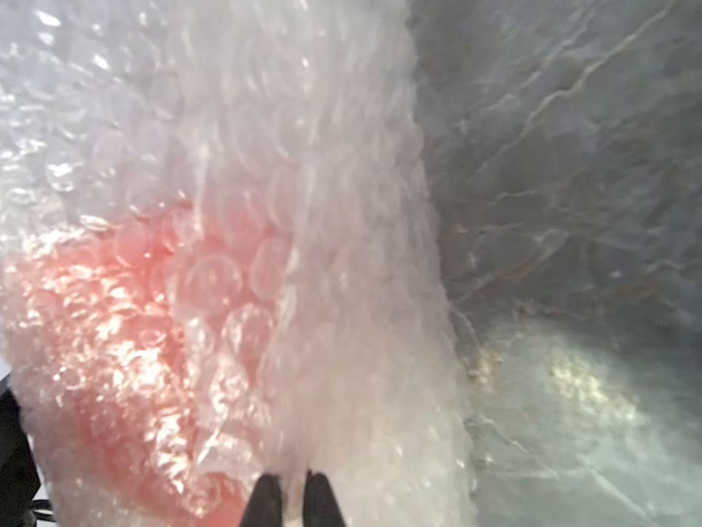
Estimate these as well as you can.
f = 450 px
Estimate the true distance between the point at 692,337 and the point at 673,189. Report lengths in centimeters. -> Estimated: 2.7 centimeters.
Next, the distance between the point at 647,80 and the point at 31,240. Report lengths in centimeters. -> Roughly 12.7 centimeters.
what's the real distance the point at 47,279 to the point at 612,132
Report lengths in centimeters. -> Just about 12.2 centimeters.
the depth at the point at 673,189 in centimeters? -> The point at 673,189 sits about 9.1 centimeters away.
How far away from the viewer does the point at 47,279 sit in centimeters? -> Roughly 9.5 centimeters.
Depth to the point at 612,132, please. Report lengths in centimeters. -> 9.4 centimeters, roughly.
